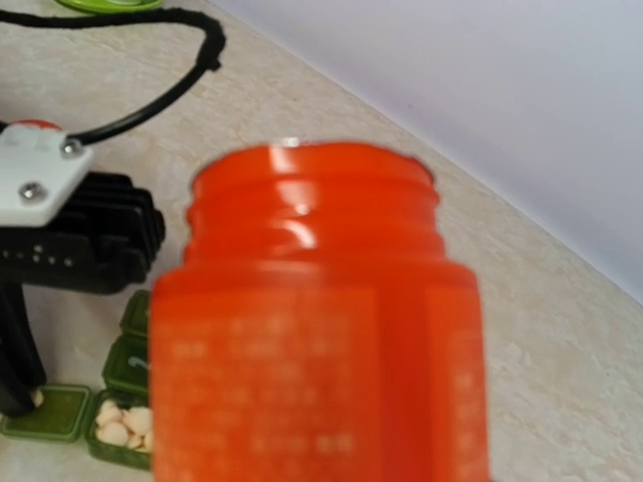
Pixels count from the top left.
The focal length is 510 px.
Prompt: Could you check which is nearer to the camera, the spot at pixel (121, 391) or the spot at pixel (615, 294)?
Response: The spot at pixel (121, 391).

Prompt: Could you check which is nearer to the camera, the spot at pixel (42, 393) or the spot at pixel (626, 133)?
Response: The spot at pixel (42, 393).

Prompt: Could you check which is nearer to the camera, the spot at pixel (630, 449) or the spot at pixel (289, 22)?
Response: The spot at pixel (630, 449).

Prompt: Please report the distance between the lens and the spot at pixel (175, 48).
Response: 539 mm.

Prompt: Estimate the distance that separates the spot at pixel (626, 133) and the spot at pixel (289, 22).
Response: 440 mm.

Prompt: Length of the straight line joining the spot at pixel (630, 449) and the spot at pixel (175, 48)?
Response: 574 mm.

